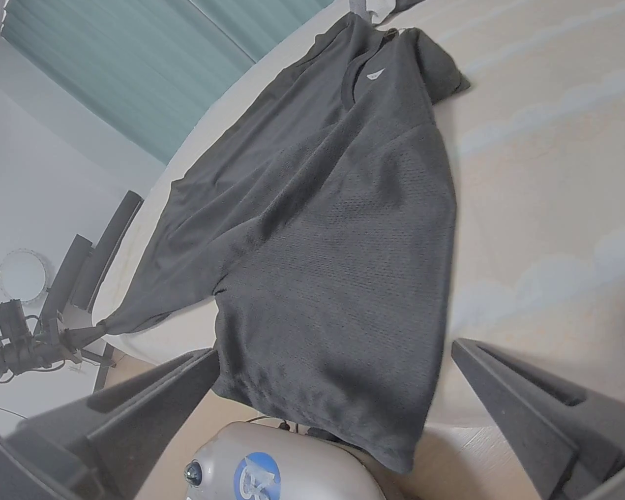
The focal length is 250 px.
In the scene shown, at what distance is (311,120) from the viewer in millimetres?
246

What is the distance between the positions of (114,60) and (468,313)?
251.0 centimetres

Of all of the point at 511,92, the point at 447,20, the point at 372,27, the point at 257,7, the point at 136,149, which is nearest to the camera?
the point at 511,92

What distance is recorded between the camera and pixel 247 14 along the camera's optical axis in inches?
44.43

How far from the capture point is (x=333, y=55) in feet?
0.94

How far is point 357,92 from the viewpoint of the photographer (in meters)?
0.20

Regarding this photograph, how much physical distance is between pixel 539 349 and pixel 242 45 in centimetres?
192.1

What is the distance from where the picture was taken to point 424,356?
0.09 m

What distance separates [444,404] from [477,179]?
3.87 inches

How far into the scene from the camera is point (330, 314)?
118 mm

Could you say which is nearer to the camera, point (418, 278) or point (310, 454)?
point (418, 278)

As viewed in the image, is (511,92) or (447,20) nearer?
(511,92)

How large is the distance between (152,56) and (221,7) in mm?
679

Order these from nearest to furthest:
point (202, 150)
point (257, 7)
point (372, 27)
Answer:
point (372, 27), point (202, 150), point (257, 7)

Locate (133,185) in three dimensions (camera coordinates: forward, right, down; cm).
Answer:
(221.0, -181.2, -60.1)

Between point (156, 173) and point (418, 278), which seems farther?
point (156, 173)

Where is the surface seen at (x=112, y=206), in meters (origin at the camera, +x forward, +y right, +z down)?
(2.092, -1.952, -0.376)

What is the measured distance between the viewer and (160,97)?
1.70 m

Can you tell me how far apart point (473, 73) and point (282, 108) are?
25.4cm

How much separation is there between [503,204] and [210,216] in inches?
11.29

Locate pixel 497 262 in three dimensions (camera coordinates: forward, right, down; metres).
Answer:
(0.082, 0.069, 0.006)

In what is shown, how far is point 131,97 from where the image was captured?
1.68 metres

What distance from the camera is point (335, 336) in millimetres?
113
